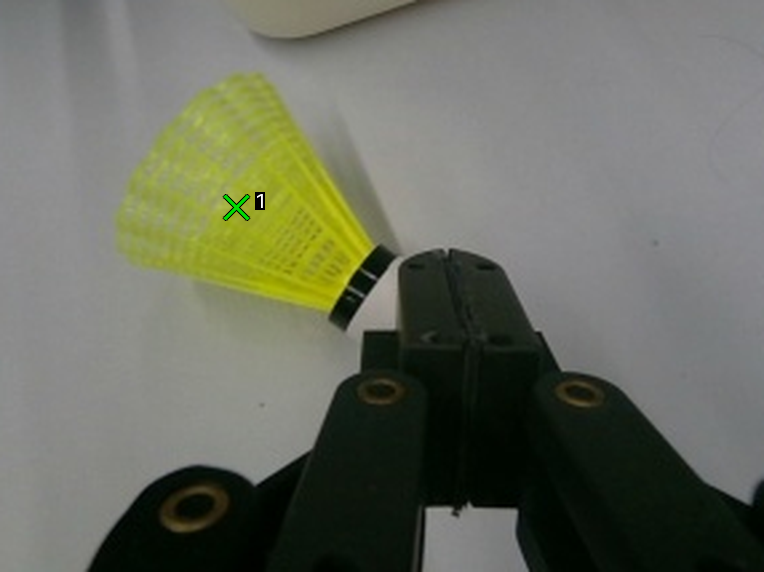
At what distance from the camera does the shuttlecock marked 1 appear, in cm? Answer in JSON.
{"answer_cm": 15.3}
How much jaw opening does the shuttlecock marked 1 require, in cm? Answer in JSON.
{"answer_cm": 5.9}
